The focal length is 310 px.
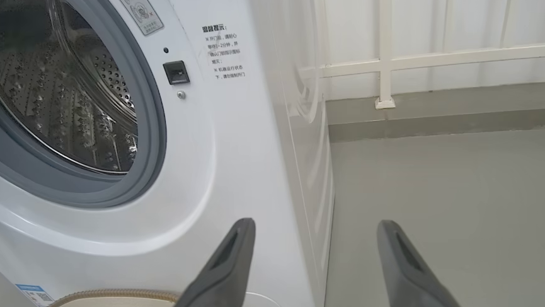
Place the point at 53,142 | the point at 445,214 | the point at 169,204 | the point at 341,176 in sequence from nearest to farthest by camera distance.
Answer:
the point at 169,204
the point at 53,142
the point at 445,214
the point at 341,176

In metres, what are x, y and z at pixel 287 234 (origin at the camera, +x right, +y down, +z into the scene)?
(0.018, 0.099, 0.378)

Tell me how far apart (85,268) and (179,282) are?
157 millimetres

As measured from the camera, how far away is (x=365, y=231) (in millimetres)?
680

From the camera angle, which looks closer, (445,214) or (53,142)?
(53,142)

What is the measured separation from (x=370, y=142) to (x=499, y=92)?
48.9 centimetres

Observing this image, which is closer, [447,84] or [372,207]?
[372,207]

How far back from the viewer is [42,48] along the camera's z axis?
0.585 m

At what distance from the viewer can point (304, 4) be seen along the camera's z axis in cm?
48.4

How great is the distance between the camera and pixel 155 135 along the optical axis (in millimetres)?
363

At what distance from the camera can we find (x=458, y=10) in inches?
36.64

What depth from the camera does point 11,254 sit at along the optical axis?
532 mm

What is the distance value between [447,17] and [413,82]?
0.819 ft

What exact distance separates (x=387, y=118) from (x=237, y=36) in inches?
33.08

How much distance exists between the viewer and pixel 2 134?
0.465 metres

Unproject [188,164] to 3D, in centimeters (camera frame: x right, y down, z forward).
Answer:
(-9.7, 1.3, 37.5)

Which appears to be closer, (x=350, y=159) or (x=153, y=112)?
(x=153, y=112)

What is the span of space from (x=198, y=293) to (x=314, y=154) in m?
0.442

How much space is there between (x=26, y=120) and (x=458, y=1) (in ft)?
3.619

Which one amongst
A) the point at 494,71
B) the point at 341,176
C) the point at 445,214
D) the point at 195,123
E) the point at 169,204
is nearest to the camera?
the point at 195,123

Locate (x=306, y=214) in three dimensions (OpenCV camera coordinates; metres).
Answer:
(0.044, 0.079, 0.405)

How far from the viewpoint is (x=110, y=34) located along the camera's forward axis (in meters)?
0.313

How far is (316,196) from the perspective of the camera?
506 mm
